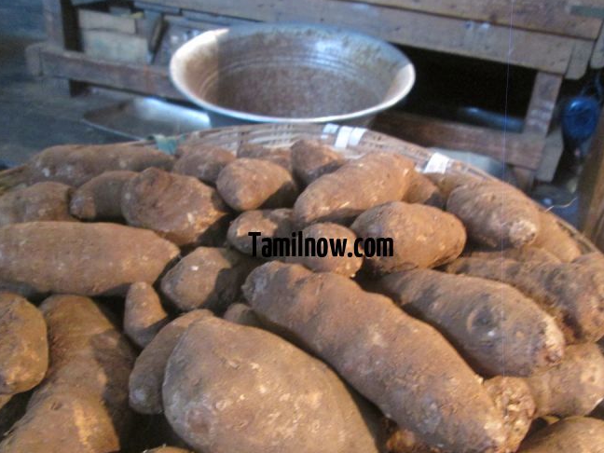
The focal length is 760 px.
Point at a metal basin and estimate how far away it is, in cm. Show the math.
Pixel: (291, 74)
Endpoints: (170, 72), (414, 77)
Apparent span = √((414 - 170)² + (77 - 72)²) = 244 px
Physical span ≈ 42.5 cm
Depth = focal length · physical span / apparent span = 760 · 42.5 / 244 = 132.4 cm
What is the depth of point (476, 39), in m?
1.395
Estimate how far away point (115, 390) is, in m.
0.801
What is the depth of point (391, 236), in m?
0.801
